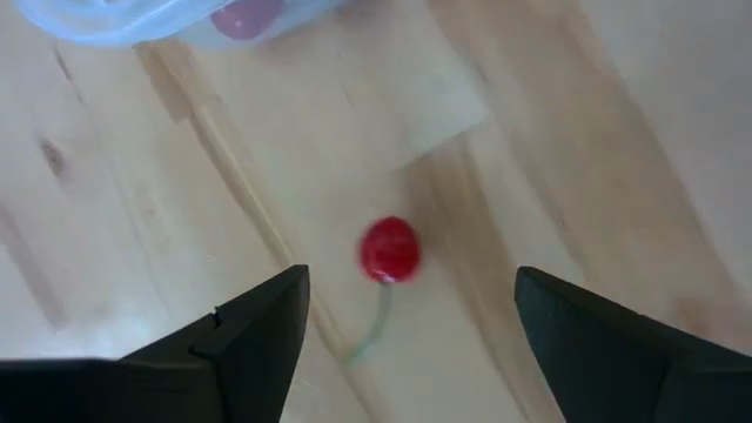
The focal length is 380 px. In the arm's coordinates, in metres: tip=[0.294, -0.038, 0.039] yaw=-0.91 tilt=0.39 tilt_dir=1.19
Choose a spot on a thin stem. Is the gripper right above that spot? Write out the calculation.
Thin stem: at (383, 310)
Where the gripper would land: (425, 264)
Offset right in the picture: about -0.016 m
Offset up in the picture: about -0.018 m
Picture right, in the arm's axes = (cos(yaw), sin(yaw)) = (cos(-0.91), sin(-0.91)) = (0.614, -0.790)
Picture up, in the arm's axes = (-sin(yaw), cos(yaw)) = (0.790, 0.614)
Move = offset right * picture right + offset up * picture up = -0.016 * (0.614, -0.790) + (-0.018) * (0.790, 0.614) = (-0.024, 0.002) m
New position = tip + move = (0.294, -0.038) + (-0.024, 0.002) = (0.270, -0.036) m
Distance to move = sqrt((-0.024)^2 + 0.002^2) = 0.024 m
Lined up (within 0.02 m)? 0.024 >= 0.02, so no
